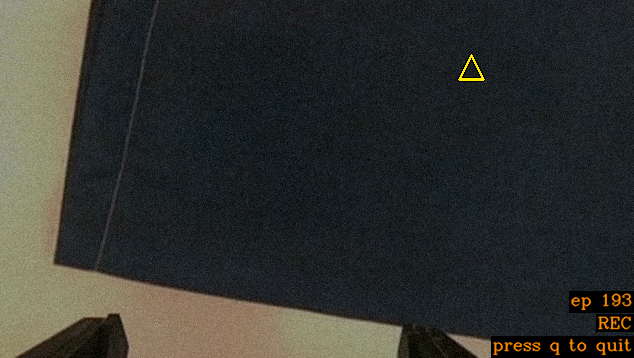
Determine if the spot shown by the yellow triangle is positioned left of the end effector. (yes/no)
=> no
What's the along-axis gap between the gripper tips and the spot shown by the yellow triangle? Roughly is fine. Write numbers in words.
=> eighteen centimetres
